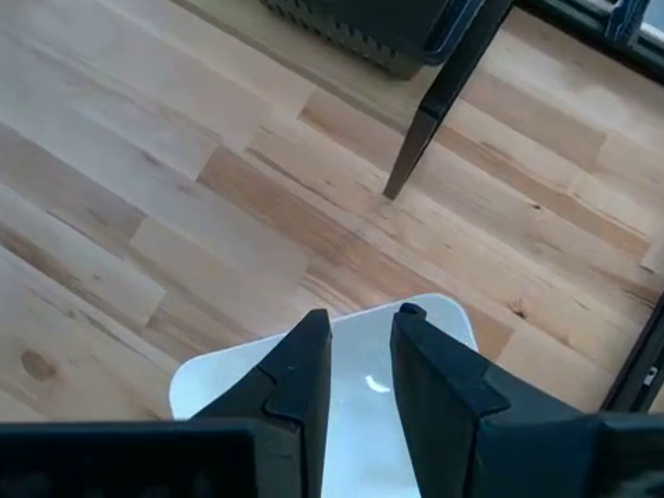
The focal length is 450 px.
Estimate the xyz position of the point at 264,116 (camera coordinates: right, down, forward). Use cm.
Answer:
(-5.8, -11.3, 38.2)

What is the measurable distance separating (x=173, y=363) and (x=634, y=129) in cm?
43.0

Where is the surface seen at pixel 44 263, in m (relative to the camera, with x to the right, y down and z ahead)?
(-0.241, 0.012, 0.368)

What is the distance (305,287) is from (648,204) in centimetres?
29.3

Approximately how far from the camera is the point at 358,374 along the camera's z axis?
0.36m

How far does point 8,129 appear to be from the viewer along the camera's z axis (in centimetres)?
38.0

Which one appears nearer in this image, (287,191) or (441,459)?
(441,459)

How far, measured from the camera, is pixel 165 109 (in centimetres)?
38.3

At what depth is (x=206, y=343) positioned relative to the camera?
36.2 cm

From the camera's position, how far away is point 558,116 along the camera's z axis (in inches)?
15.06

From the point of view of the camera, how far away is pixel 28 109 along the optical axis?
15.06 inches

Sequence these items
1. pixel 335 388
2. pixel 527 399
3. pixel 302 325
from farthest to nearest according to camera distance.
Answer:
pixel 335 388 → pixel 302 325 → pixel 527 399

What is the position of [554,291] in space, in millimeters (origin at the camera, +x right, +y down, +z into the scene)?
(181, 35, 368)

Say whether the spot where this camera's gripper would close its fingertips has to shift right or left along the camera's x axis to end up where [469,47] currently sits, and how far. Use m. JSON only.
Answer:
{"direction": "right", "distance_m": 0.053}

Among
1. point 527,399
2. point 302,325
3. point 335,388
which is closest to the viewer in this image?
point 527,399

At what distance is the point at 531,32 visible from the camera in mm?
390

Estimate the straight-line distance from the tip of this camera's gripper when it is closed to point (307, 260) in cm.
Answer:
26.2

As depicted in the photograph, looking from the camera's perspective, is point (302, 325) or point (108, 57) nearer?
point (302, 325)

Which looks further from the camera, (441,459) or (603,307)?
(603,307)

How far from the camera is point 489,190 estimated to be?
0.38 metres

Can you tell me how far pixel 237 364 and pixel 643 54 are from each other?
0.40 m

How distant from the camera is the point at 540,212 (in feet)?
1.23

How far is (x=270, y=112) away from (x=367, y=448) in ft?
0.94

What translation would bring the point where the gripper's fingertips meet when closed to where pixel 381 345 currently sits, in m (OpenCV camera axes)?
(0.031, 0.058, 0.249)

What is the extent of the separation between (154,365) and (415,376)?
0.33m

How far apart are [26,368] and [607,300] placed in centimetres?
47.9

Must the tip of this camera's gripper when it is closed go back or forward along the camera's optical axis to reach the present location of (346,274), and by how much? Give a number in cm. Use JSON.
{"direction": "forward", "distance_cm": 25.9}
